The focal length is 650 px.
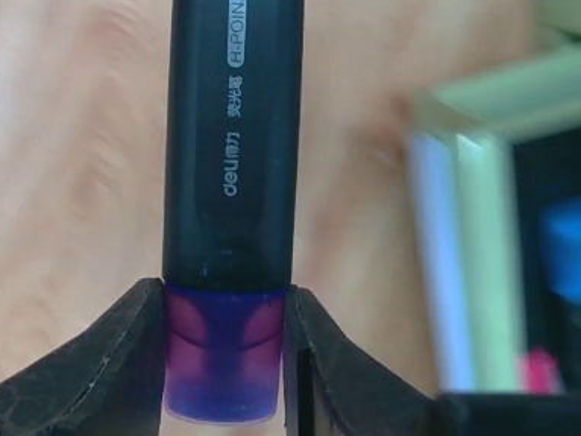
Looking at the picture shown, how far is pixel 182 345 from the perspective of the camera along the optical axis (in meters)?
0.132

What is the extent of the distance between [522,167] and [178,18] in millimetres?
157

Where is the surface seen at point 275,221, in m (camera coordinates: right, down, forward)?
(-0.003, 0.001, 0.131)

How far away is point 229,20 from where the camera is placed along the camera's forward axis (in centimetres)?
12.3

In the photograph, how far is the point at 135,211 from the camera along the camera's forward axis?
9.10 inches

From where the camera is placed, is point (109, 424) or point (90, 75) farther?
point (90, 75)

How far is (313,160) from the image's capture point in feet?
0.792

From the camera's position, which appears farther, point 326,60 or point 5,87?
point 326,60

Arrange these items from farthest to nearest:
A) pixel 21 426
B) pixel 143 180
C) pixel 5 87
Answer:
pixel 143 180
pixel 5 87
pixel 21 426

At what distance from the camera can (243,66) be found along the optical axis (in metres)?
0.125

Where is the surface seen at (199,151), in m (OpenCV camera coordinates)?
(-0.018, -0.013, 0.127)

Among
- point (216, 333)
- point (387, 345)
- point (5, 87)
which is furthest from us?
point (387, 345)

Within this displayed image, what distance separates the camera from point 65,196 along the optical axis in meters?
0.222

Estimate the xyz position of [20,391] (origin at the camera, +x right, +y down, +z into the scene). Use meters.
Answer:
(-0.035, 0.022, 0.082)

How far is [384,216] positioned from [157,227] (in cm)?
8.8

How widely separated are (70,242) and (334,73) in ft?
0.366

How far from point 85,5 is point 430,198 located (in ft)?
0.400

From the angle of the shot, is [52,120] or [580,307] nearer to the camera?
[52,120]

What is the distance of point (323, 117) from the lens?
236 millimetres

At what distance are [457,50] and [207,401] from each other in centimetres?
16.4

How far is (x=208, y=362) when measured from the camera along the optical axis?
13.3 cm

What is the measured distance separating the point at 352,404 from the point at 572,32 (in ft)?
0.656

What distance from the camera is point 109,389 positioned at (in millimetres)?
85
